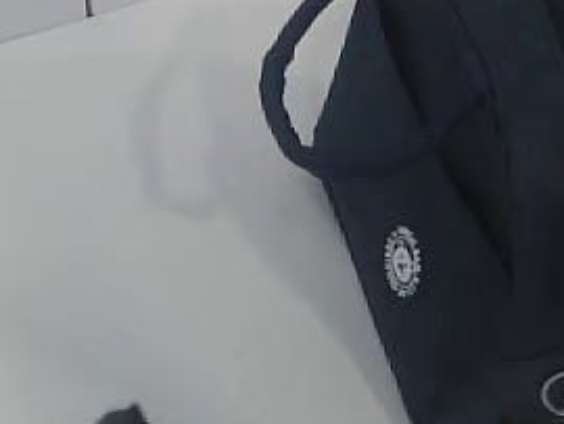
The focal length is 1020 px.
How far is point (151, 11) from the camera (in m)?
0.712
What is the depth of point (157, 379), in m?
0.515
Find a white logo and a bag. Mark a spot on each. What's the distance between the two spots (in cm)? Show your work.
White logo: pixel (400, 245), depth: about 49.0 cm
Bag: pixel (531, 155), depth: about 38.3 cm
Offset in the image plane: about 5.4 cm
Depth offset = 49.0 - 38.3 = 10.7 cm
Total distance = sqrt(offset in the image plane^2 + depth offset^2) = sqrt(5.4^2 + 10.7^2) = 12.0 cm
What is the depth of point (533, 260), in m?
0.392
